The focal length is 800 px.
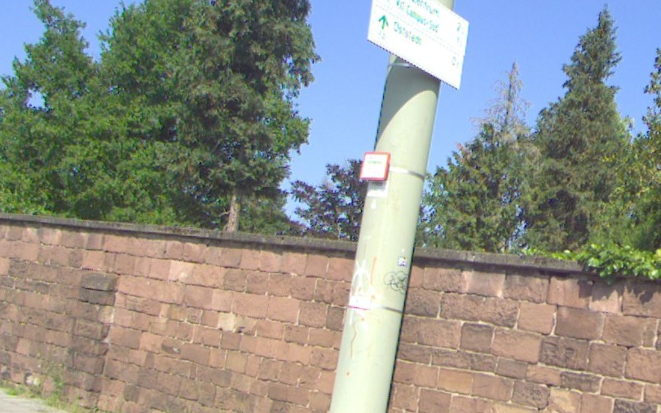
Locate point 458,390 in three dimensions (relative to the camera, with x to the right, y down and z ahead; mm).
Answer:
(911, 1275, 5731)

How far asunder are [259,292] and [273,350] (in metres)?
0.56

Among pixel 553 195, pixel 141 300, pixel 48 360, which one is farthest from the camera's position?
pixel 553 195

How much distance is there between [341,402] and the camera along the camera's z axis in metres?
5.79

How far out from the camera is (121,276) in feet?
29.9

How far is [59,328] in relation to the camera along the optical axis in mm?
9759

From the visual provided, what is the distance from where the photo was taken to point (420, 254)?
6177 mm

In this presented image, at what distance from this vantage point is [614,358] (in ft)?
16.2

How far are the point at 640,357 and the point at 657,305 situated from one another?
1.09ft

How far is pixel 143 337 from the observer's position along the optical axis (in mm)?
8609

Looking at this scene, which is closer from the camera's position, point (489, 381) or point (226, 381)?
point (489, 381)

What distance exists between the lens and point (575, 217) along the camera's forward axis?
1132 inches

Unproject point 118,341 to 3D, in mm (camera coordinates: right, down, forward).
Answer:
(-2129, 1366, 8880)

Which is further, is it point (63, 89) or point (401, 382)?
point (63, 89)

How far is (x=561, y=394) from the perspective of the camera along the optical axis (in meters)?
5.10

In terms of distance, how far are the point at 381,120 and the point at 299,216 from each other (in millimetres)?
60036

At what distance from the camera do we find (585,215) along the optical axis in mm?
28067

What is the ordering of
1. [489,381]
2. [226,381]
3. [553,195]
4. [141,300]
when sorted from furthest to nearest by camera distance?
[553,195], [141,300], [226,381], [489,381]

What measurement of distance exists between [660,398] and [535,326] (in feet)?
3.44

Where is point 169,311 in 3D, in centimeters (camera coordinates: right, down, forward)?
(-155, 102, 843)

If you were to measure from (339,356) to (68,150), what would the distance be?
33161 millimetres

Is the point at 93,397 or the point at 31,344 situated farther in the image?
the point at 31,344

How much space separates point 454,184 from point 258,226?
33085 millimetres
